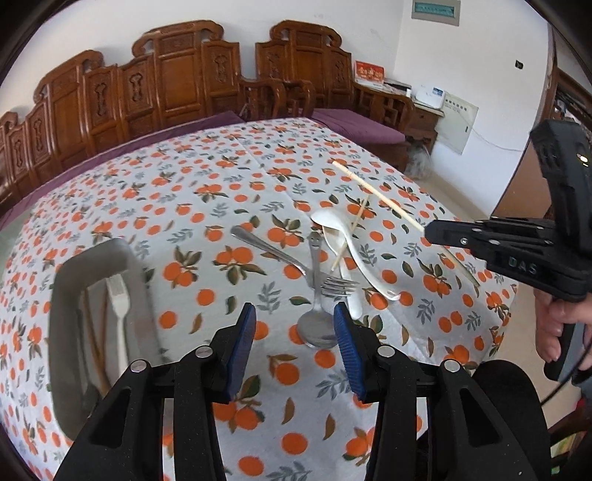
Q: From where this photo was taken, how far away is the orange-print tablecloth at x=192, y=229, in mm? No need to be exact. Tell me briefly.
A: 295 mm from the camera.
Q: What's the range from the camera to the metal spoon at x=315, y=326, in mm? No need to be exact. Answer in a sentence.
A: I'd estimate 213 mm.
Q: Range to pixel x=163, y=158, in mm? No need to be exact. Tell me briefly.
A: Roughly 450 mm from the viewpoint.
Q: Checking: how far is the metal fork at x=289, y=259 from my camera right now, in mm? No need to be exact. Answer in a sentence.
A: I'd estimate 270 mm.
Q: Identify the one closer to the camera: the chopstick at x=360, y=212 or the white fork at x=119, y=296. Tell me briefly.
A: Going with the white fork.
Q: What distance separates pixel x=338, y=349 from the camera, in mm? No need to be exact. Tell me briefly.
A: Depth: 202 mm.
Q: Which is nearest the camera out of pixel x=295, y=224 and pixel x=470, y=342? Tell me briefly.
A: pixel x=470, y=342
